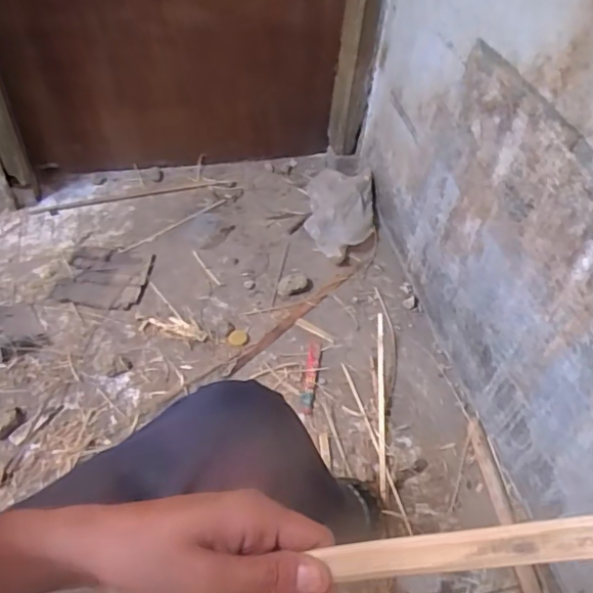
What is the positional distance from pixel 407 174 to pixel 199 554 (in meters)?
1.084

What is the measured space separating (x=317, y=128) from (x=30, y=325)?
878 mm

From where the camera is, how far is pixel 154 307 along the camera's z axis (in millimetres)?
1233

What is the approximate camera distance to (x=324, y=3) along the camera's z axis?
4.234 feet

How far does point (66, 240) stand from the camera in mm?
1342

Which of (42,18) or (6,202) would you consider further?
(6,202)

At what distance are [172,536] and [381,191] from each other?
1187 mm

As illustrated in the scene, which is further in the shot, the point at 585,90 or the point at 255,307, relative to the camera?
the point at 255,307

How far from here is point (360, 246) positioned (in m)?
1.363

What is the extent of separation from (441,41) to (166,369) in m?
0.817

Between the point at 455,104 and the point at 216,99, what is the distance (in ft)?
2.147

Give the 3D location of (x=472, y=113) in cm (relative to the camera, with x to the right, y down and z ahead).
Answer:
(30.5, -31.5, 98.9)

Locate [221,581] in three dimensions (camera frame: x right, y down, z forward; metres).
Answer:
(-0.039, 0.149, 0.299)

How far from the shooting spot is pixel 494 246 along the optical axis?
3.247 ft

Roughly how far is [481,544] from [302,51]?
4.312 ft

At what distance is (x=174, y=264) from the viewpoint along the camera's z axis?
130.0 centimetres

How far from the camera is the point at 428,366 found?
46.56 inches

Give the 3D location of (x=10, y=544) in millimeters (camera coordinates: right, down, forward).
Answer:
(-167, 145, 334)

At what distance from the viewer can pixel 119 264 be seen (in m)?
1.289

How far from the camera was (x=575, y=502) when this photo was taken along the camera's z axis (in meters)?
0.860

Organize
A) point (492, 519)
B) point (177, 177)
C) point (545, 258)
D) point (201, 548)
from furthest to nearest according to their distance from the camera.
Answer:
point (177, 177), point (492, 519), point (545, 258), point (201, 548)

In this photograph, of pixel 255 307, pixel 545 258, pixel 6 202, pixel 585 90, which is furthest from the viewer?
pixel 6 202

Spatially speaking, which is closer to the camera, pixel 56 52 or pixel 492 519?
pixel 492 519
